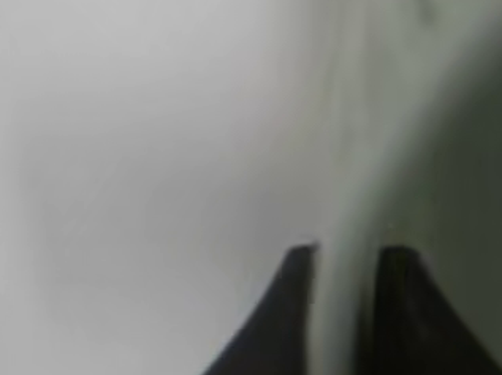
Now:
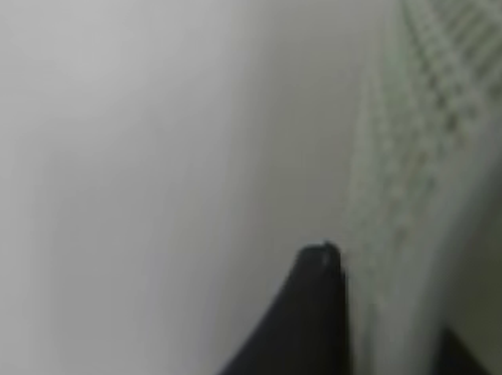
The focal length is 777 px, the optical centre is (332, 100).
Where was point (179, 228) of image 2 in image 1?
[174, 321]
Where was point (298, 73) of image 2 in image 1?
[302, 154]
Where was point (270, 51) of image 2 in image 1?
[266, 132]
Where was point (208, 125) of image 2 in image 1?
[198, 215]
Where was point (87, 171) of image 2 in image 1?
[63, 270]
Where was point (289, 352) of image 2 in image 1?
on the gripper
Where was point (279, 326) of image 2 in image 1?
on the gripper
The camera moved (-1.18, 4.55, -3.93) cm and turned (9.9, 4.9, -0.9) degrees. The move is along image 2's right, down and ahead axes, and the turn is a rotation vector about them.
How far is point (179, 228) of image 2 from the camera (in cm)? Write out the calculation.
In image 1: (174, 321)
Lens distortion: small
Corrected for the turn = (174, 321) rotated by (-9.9, -4.9, 0.9) degrees = (85, 479)
Shift in y = 479 − 228 = 251 px
Pixels from centre = 479 − 100 = 379 px
Depth = (focal length × move down − pixels from centre × move ahead) ÷ shift = (777 × 4.55 − 379 × (-3.93)) ÷ 251 = (3535.35 − (-1489.47)) ÷ 251 = 5024.82 ÷ 251 = 20.0 cm
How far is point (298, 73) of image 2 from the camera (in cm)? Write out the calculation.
In image 1: (302, 154)
Lens distortion: small
Corrected for the turn = (302, 154) rotated by (-9.9, -4.9, 0.9) degrees = (231, 292)
Shift in y = 292 − 73 = 219 px
Pixels from centre = 292 − 100 = 192 px
Depth = (focal length × move down − pixels from centre × move ahead) ÷ shift = (777 × 4.55 − 192 × (-3.93)) ÷ 219 = (3535.35 − (-754.56)) ÷ 219 = 4289.91 ÷ 219 = 19.6 cm
